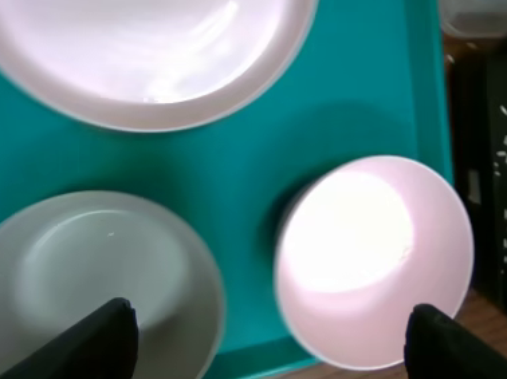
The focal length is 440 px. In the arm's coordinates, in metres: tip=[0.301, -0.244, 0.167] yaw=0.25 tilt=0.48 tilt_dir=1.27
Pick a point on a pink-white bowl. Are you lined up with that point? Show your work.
Pink-white bowl: pixel (374, 255)
Going straight down, the gripper lands at: (196, 210)
Offset right in the image ≈ 0.115 m
Offset up in the image ≈ -0.032 m
Image right, in the arm's axes = (cos(yaw), sin(yaw)) = (cos(0.25), sin(0.25)) = (0.969, 0.247)
Image up, in the arm's axes = (-sin(yaw), cos(yaw)) = (-0.247, 0.969)
Move = offset right × image right + offset up × image up = 0.115 × (0.969, 0.247) + (-0.032) × (-0.247, 0.969) = (0.119, -0.003) m
Target = tip + move = (0.301, -0.244) + (0.119, -0.003) = (0.420, -0.247) m
Distance to move = √(0.119² + (-0.003)²) = 0.119 m
Lined up (within 0.02 m)? 0.119 ≥ 0.02, so no
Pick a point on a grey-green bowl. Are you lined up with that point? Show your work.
Grey-green bowl: pixel (78, 281)
Going straight down, the gripper lands at: (196, 210)
Offset right in the image ≈ -0.065 m
Offset up in the image ≈ -0.038 m
Image right, in the arm's axes = (cos(yaw), sin(yaw)) = (cos(0.25), sin(0.25)) = (0.969, 0.247)
Image up, in the arm's axes = (-sin(yaw), cos(yaw)) = (-0.247, 0.969)
Move = offset right × image right + offset up × image up = -0.065 × (0.969, 0.247) + (-0.038) × (-0.247, 0.969) = (-0.054, -0.053) m
Target = tip + move = (0.301, -0.244) + (-0.054, -0.053) = (0.247, -0.297) m
Distance to move = √((-0.054)² + (-0.053)²) = 0.076 m
Lined up (within 0.02 m)? 0.076 ≥ 0.02, so no
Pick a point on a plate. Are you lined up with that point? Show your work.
Plate: pixel (126, 8)
Going straight down, the gripper lands at: (196, 210)
Offset right in the image ≈ -0.039 m
Offset up in the image ≈ 0.112 m
Image right, in the arm's axes = (cos(yaw), sin(yaw)) = (cos(0.25), sin(0.25)) = (0.969, 0.247)
Image up, in the arm's axes = (-sin(yaw), cos(yaw)) = (-0.247, 0.969)
Move = offset right × image right + offset up × image up = -0.039 × (0.969, 0.247) + 0.112 × (-0.247, 0.969) = (-0.065, 0.099) m
Target = tip + move = (0.301, -0.244) + (-0.065, 0.099) = (0.236, -0.145) m
Distance to move = √((-0.065)² + 0.099²) = 0.118 m
Lined up (within 0.02 m)? 0.118 ≥ 0.02, so no
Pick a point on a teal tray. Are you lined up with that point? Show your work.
Teal tray: pixel (360, 102)
Going straight down, the gripper lands at: (196, 210)
Offset right in the image ≈ 0.102 m
Offset up in the image ≈ 0.067 m
Image right, in the arm's axes = (cos(yaw), sin(yaw)) = (cos(0.25), sin(0.25)) = (0.969, 0.247)
Image up, in the arm's axes = (-sin(yaw), cos(yaw)) = (-0.247, 0.969)
Move = offset right × image right + offset up × image up = 0.102 × (0.969, 0.247) + 0.067 × (-0.247, 0.969) = (0.082, 0.090) m
Target = tip + move = (0.301, -0.244) + (0.082, 0.090) = (0.383, -0.154) m
Distance to move = √(0.082² + 0.090²) = 0.122 m
Lined up (within 0.02 m)? 0.122 ≥ 0.02, so no
